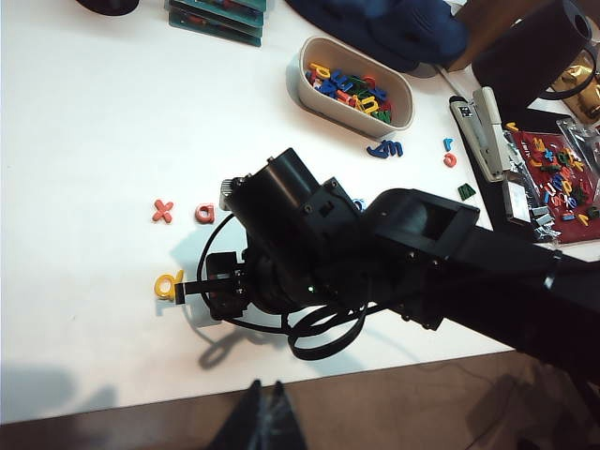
far object pixel (229,293) vs pixel (151,124) = pixel (151,124)
closer to viewer pixel (107,269) vs pixel (149,47) = pixel (107,269)
pixel (310,291) camera range (cm) = 27.8
distance from camera to pixel (194,336) (cm) = 43.5
viewer distance to pixel (460,123) (cm) = 75.2
